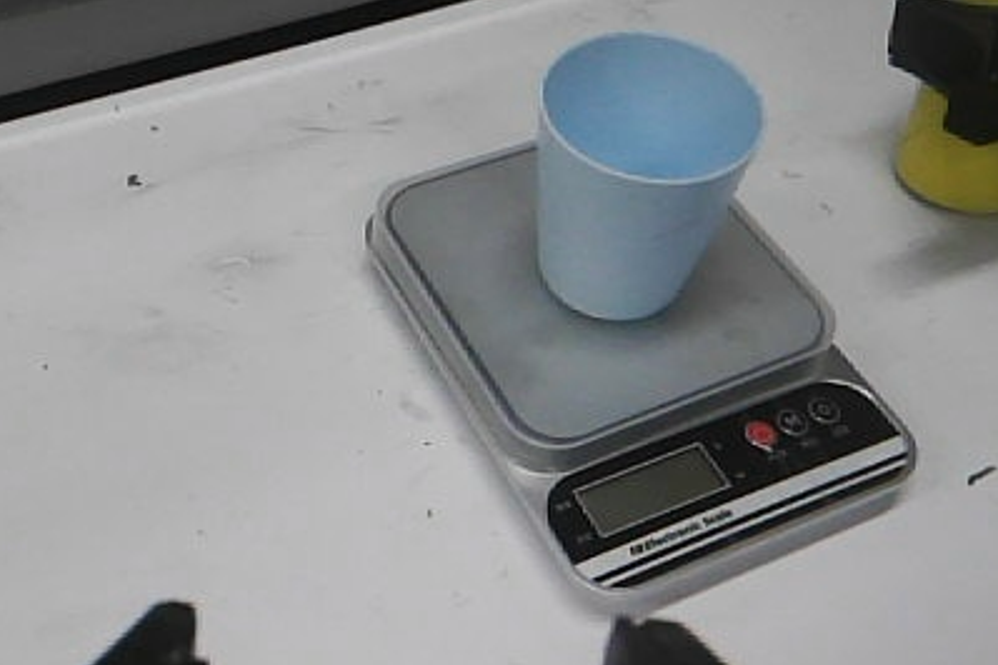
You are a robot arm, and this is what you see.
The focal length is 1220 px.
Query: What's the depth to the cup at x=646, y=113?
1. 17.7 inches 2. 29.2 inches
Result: 1.
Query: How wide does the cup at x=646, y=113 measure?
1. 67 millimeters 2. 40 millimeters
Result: 1.
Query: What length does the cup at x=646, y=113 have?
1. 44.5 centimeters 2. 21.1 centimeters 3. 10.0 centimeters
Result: 3.
